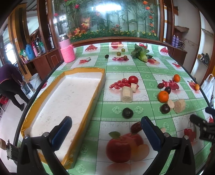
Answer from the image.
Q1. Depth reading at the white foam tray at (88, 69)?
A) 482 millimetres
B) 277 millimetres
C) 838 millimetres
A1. B

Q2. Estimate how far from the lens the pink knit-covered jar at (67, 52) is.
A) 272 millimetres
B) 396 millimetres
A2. B

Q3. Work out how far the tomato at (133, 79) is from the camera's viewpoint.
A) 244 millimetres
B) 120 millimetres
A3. A

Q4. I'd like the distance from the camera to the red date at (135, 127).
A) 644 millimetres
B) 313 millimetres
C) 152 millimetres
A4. C

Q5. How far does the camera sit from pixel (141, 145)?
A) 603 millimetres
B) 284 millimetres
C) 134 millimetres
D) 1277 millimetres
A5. C

